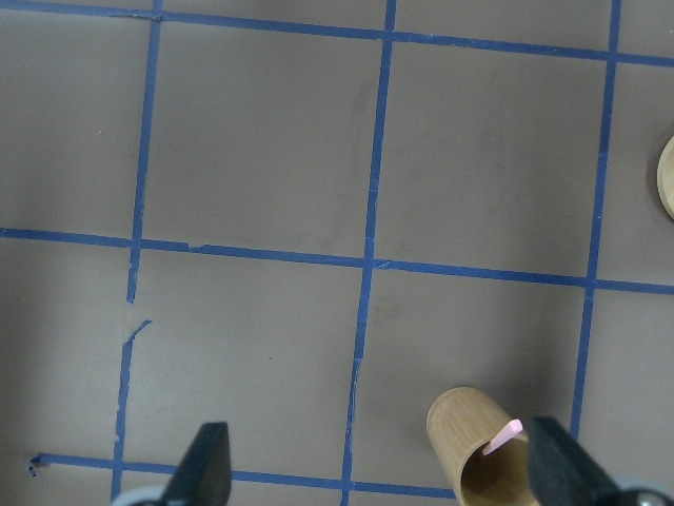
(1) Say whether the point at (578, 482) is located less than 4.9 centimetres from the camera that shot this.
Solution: No
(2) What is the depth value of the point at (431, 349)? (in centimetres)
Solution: It's about 51.6 centimetres away.
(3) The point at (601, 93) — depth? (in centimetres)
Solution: 50.8 centimetres.
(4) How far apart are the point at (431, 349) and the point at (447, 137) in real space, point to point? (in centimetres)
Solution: I get 22.2 centimetres.
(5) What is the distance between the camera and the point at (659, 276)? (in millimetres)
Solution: Roughly 515 millimetres.
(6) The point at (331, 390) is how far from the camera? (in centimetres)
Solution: Roughly 51.7 centimetres from the viewpoint.
